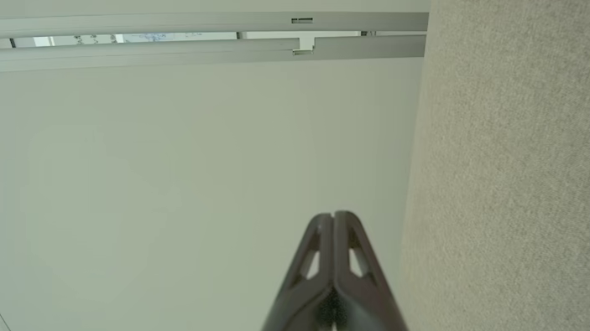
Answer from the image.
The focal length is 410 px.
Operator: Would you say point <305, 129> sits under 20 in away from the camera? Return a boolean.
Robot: False
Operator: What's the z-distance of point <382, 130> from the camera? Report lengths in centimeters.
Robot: 80.3 cm
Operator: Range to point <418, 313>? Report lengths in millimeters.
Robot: 441 mm
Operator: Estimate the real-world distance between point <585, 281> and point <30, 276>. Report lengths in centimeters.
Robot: 112.3 cm
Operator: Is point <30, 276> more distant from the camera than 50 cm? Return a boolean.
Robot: True
